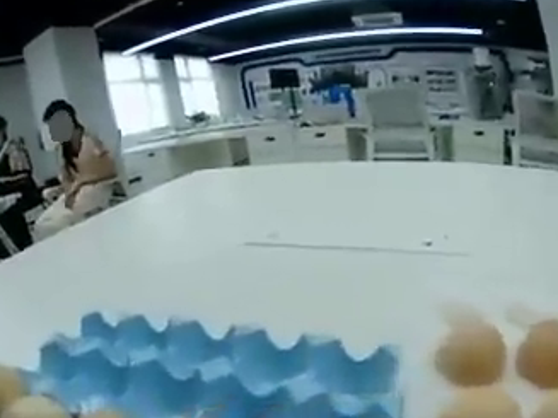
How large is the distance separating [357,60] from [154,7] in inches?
163.29

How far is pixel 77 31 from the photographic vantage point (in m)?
3.597

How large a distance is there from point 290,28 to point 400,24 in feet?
6.487

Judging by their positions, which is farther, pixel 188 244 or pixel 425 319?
pixel 188 244

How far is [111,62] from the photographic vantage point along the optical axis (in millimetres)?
4970

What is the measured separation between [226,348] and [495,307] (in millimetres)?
229

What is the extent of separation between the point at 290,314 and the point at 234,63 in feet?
22.402

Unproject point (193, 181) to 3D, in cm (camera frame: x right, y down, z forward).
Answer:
(-23.1, -7.7, 96.3)

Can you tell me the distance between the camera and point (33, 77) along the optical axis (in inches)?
138.09

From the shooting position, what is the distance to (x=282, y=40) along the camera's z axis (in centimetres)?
613.4

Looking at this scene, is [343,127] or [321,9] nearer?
[343,127]

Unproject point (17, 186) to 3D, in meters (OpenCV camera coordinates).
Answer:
(-1.698, -0.210, 1.919)

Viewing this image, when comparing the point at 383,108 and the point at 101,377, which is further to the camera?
the point at 383,108

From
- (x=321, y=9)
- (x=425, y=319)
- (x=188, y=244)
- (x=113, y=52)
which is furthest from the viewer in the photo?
(x=321, y=9)

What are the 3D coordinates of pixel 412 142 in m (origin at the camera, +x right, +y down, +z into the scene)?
(0.919, -0.467, 2.308)

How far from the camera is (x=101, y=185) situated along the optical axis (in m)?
1.997

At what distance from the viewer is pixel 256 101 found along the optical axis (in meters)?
6.447

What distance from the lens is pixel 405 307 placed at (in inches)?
11.01

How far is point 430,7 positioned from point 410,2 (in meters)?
0.473

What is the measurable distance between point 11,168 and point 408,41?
6879 millimetres

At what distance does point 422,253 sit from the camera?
1.248 feet

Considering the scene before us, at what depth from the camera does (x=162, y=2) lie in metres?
3.909

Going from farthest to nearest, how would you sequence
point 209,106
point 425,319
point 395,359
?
point 209,106
point 425,319
point 395,359
